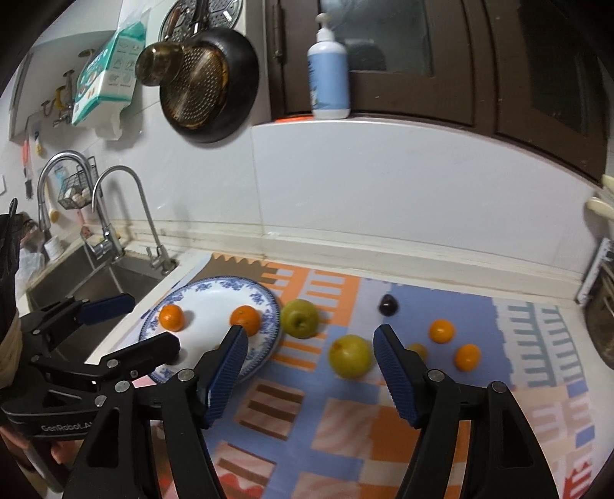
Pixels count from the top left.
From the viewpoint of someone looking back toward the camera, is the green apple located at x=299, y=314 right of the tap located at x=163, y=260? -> no
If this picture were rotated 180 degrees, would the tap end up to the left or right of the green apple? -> right
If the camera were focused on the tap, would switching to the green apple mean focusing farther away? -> no
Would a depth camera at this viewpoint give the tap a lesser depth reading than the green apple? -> no
